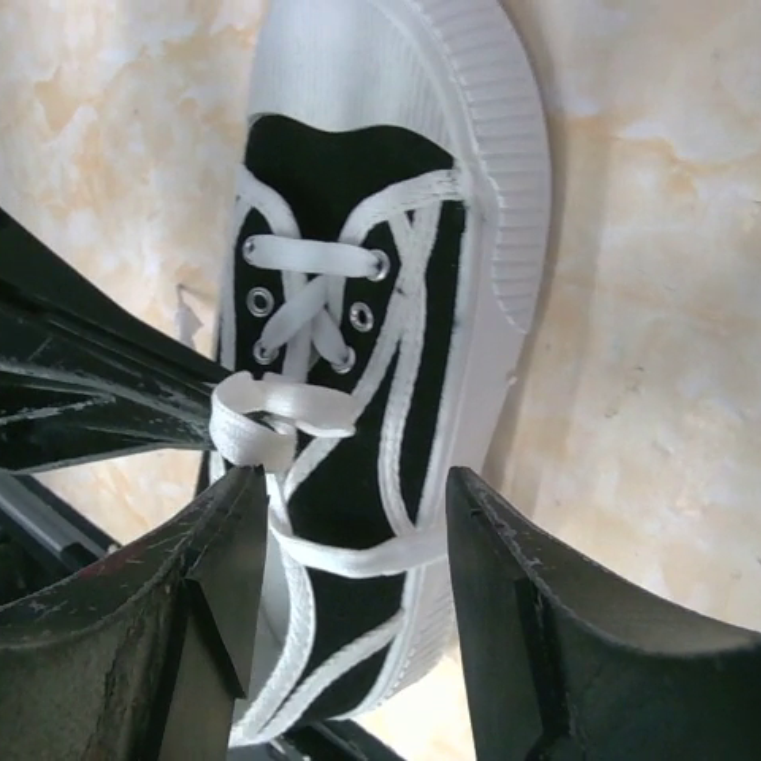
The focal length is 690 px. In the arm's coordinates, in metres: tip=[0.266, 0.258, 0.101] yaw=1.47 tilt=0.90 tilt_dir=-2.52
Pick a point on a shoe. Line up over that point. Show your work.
Shoe: pixel (395, 173)
Going straight down, the gripper lands at: (534, 401)
Offset right in the picture ~ -0.023 m
Offset up in the picture ~ 0.067 m
Picture right, in the arm's axes = (cos(yaw), sin(yaw)) = (cos(1.47), sin(1.47)) = (0.101, 0.995)
Picture up, in the arm's axes = (-sin(yaw), cos(yaw)) = (-0.995, 0.101)
Move = offset right * picture right + offset up * picture up = -0.023 * (0.101, 0.995) + 0.067 * (-0.995, 0.101) = (-0.069, -0.016) m
Target = tip + move = (0.266, 0.258) + (-0.069, -0.016) = (0.197, 0.242) m
Distance to move = sqrt((-0.069)**2 + (-0.016)**2) = 0.071 m
Lined up already (within 0.02 m)? 0.071 >= 0.02, so no
